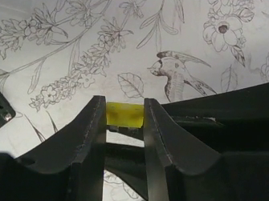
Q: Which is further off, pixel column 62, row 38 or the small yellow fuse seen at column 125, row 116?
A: Pixel column 62, row 38, by depth.
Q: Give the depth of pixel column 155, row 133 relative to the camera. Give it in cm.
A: That's 10.0 centimeters.
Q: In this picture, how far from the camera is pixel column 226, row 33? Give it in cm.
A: 53.7 centimeters.
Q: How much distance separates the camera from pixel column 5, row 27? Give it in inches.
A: Somewhere near 13.6 inches.
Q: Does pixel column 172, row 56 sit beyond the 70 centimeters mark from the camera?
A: no
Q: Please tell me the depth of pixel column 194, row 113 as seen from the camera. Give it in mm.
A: Close to 172 millimeters.
